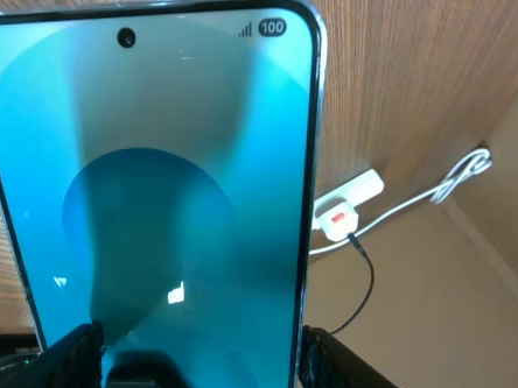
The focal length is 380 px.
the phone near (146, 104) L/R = Left
